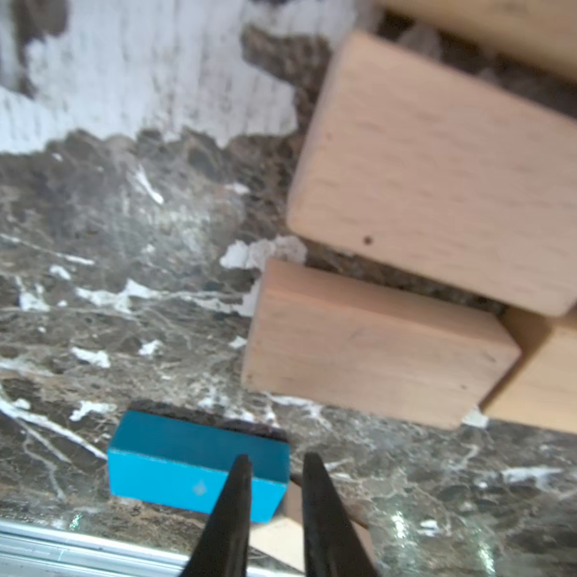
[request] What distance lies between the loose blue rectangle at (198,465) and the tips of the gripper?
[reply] 1.1 inches
